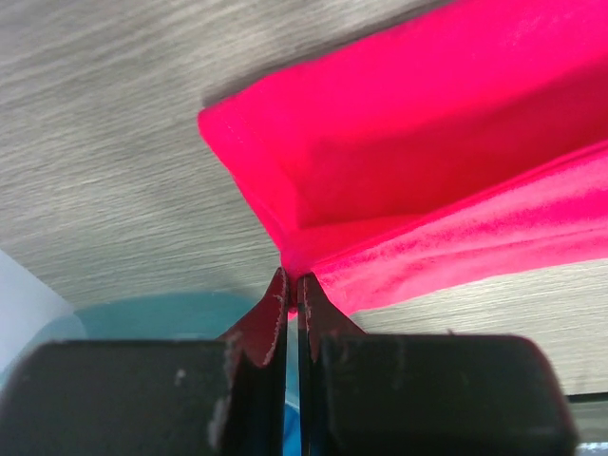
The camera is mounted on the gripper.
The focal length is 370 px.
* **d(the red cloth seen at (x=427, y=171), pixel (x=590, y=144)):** 6.7 cm
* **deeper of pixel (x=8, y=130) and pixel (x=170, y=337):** Pixel (x=170, y=337)
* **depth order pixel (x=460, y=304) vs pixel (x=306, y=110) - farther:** Pixel (x=460, y=304)
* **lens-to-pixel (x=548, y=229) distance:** 18.7 cm
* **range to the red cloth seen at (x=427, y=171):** 17.3 cm
